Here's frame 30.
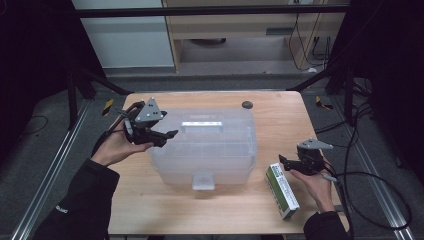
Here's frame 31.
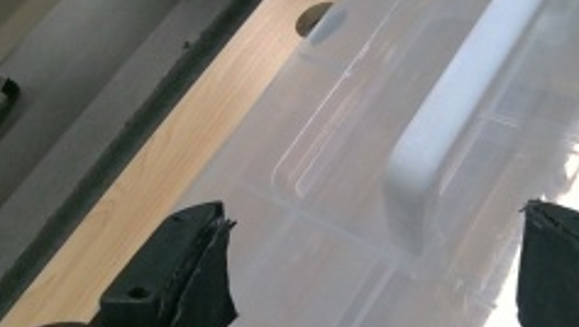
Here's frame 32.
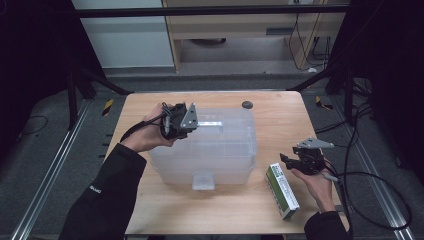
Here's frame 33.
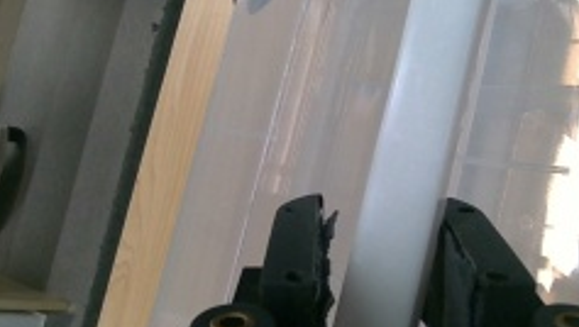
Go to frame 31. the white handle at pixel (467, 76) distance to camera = 0.135 meters.
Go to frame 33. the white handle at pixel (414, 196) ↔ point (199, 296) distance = 0.335 meters.
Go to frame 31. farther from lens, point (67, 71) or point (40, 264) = Point (67, 71).
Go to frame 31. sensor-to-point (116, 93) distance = 1.632 meters.
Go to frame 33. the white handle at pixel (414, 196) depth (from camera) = 0.091 meters.
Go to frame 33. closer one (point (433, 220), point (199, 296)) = Point (433, 220).
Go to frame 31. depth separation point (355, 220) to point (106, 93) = 1.263 meters.
